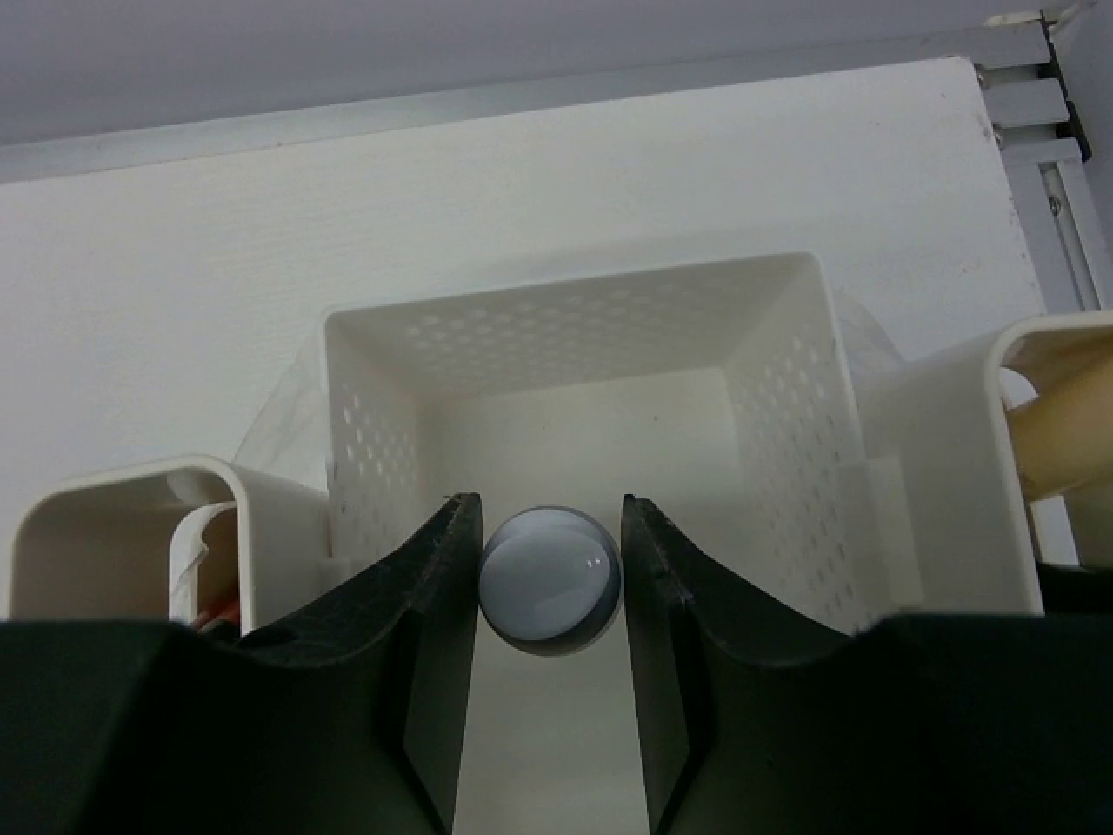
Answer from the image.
how wide would u say the grey-purple bottle at (552, 578) is
Use m. -> 0.026 meters
Depth of the white compartmented box at (574, 324) from the viewer? Use m. -> 0.184 meters
